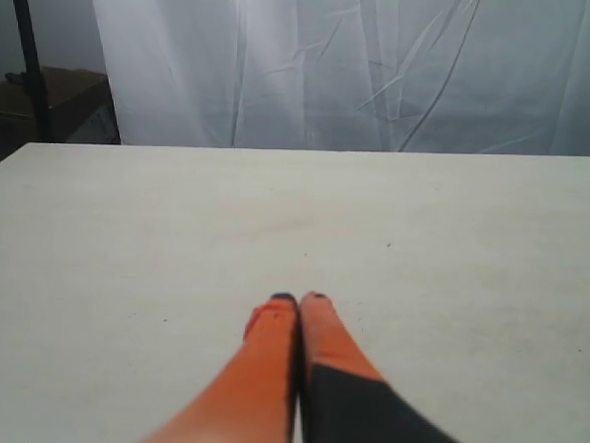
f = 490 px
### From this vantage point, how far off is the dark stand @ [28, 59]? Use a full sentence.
The dark stand @ [28, 59] is at a depth of 0.747 meters.

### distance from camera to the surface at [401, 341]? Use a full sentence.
From where the picture was taken, the surface at [401, 341] is about 0.387 meters away.

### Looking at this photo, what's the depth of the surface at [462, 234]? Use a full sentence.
The z-distance from the camera to the surface at [462, 234] is 0.515 meters.

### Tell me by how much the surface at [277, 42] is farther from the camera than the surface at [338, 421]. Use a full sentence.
The extra depth of the surface at [277, 42] over the surface at [338, 421] is 0.680 meters.

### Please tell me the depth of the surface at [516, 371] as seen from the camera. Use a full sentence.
The surface at [516, 371] sits 0.363 meters from the camera.

